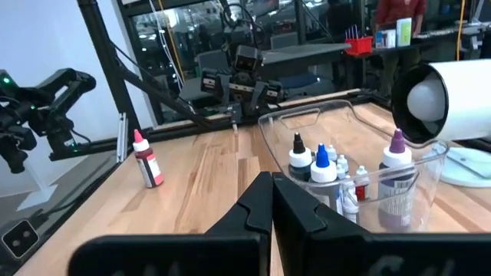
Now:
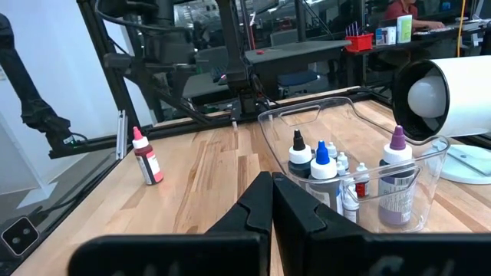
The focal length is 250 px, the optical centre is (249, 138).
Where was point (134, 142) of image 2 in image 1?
[135, 144]
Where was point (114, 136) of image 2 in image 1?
[115, 139]
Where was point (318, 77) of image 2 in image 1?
[318, 79]
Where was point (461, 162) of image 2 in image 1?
[461, 165]
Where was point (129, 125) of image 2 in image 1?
[129, 127]
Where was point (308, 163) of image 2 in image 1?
[308, 166]
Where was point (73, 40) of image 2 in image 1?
[74, 43]
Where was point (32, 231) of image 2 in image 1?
[32, 233]
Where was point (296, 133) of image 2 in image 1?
[296, 136]
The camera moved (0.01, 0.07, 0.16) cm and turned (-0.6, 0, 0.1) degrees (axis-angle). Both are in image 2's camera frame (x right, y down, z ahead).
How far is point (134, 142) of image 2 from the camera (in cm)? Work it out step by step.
In image 1: (135, 144)
Lens distortion: small
With the camera's turn undone = (135, 144) rotated by (0.6, 0, -0.1) degrees = (135, 142)
Shift in x = 135 - 134 = 1 px, too small to triangulate
Depth: about 47.1 cm
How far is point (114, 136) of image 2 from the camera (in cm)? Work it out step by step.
In image 1: (115, 139)
Lens distortion: small
With the camera's turn undone = (115, 139) rotated by (0.6, 0, -0.1) degrees = (115, 137)
Shift in x = 115 - 114 = 1 px, too small to triangulate
Depth: about 80.2 cm
